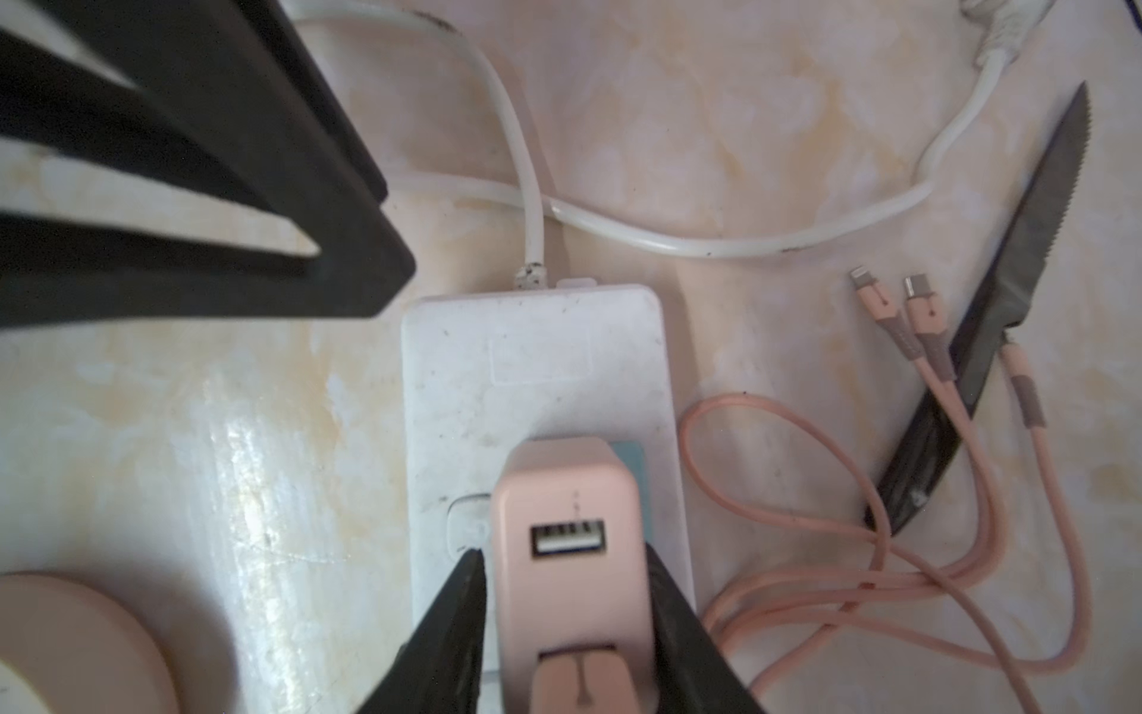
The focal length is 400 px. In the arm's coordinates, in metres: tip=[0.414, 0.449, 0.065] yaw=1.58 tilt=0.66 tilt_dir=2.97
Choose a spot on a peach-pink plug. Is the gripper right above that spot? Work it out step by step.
Peach-pink plug: at (566, 495)
Where the gripper would land: (559, 571)
Error right in the picture ≈ -0.002 m
Error up in the picture ≈ 0.020 m
Picture right, in the arm's axes = (cos(yaw), sin(yaw)) = (cos(1.58), sin(1.58)) = (-0.009, 1.000)
Picture up, in the arm's axes = (-sin(yaw), cos(yaw)) = (-1.000, -0.009)
Move = error right × picture right + error up × picture up = -0.002 × (-0.009, 1.000) + 0.020 × (-1.000, -0.009) = (-0.020, -0.002) m
Goal = tip + move = (0.414, 0.449) + (-0.020, -0.002) = (0.394, 0.447) m
Distance to move = √((-0.020)² + (-0.002)²) = 0.02010 m
Lined up (within 0.02 m)? 0.02010 ≥ 0.02, so no
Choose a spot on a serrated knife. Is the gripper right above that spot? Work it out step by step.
Serrated knife: at (1012, 266)
Where the gripper would land: (559, 571)
Error right in the picture ≈ 0.194 m
Error up in the picture ≈ 0.092 m
Picture right, in the arm's axes = (cos(yaw), sin(yaw)) = (cos(1.58), sin(1.58)) = (-0.009, 1.000)
Picture up, in the arm's axes = (-sin(yaw), cos(yaw)) = (-1.000, -0.009)
Move = error right × picture right + error up × picture up = 0.194 × (-0.009, 1.000) + 0.092 × (-1.000, -0.009) = (-0.094, 0.193) m
Goal = tip + move = (0.414, 0.449) + (-0.094, 0.193) = (0.320, 0.642) m
Distance to move = √((-0.094)² + 0.193²) = 0.215 m
Lined up (within 0.02 m)? 0.215 ≥ 0.02, so no
